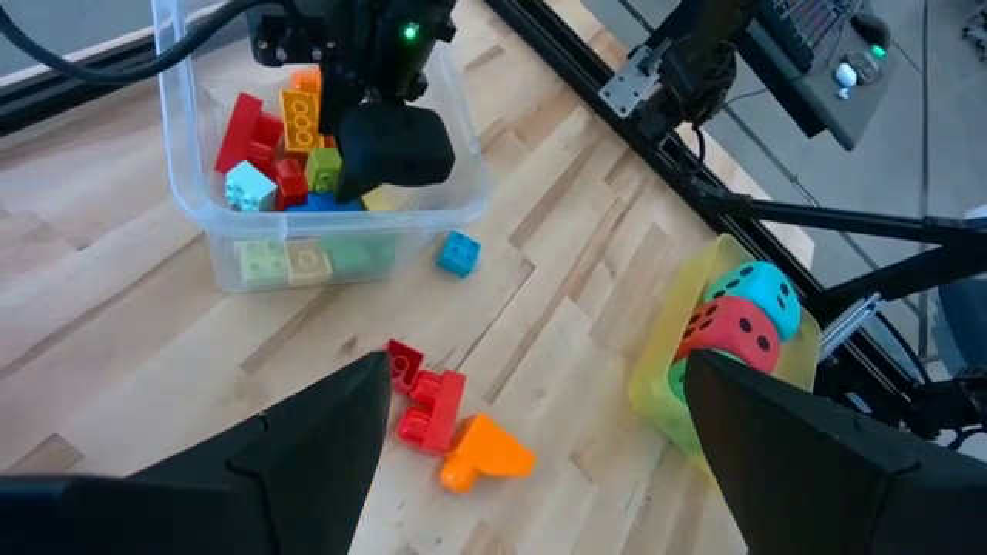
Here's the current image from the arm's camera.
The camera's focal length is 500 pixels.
> Suppose the lime green block at <324, 164> and the orange block at <488, 454> swapped spots. In the image, which side of the lime green block at <324, 164> would the orange block at <488, 454> then be on: left or right?
left
> Which side of the lime green block at <324, 164>, right or left in the camera view, faces away from the orange block at <488, 454>?
left
